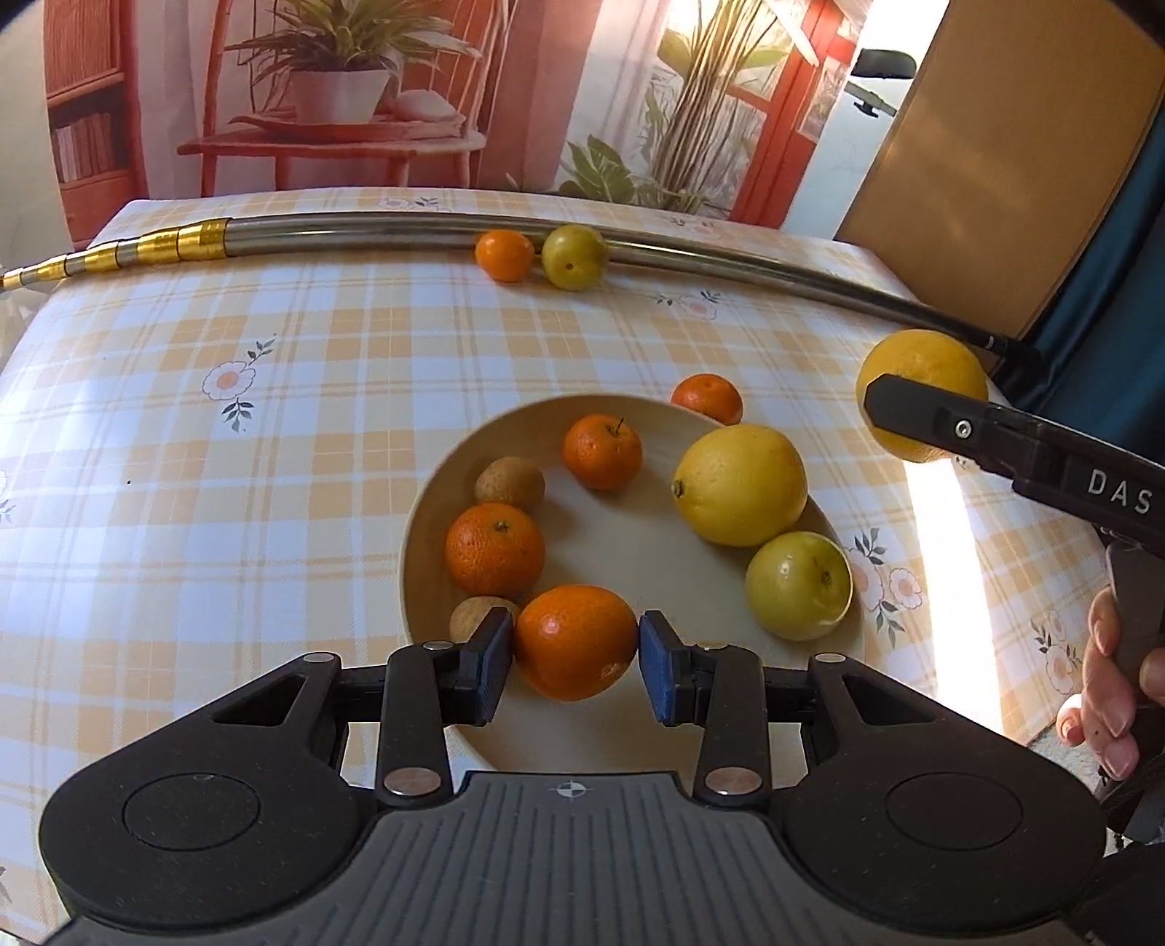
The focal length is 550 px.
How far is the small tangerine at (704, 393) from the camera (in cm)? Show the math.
Real size ≈ 3.7 cm
Edges: (679, 383), (743, 409)
Size in the image = √((743 - 679)² + (409 - 383)²) = 69 px
Depth = focal length · real size / size in the image = 550 · 3.7 / 69 = 29.5 cm
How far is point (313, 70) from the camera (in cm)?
50.1
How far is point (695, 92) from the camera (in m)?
0.607
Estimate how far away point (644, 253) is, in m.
0.389
